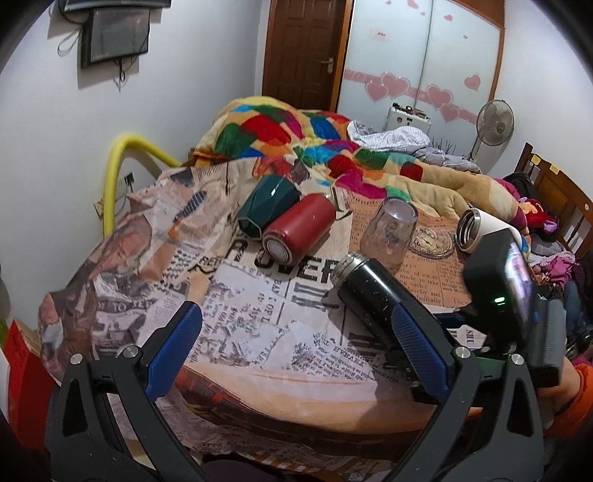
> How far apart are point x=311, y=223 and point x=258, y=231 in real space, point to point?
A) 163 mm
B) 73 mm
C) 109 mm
B
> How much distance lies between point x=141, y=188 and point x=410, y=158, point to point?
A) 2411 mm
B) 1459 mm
B
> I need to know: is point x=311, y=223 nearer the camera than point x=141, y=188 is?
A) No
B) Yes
B
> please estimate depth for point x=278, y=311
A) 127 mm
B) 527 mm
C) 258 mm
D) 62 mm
C
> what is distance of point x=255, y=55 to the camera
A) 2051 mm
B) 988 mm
A
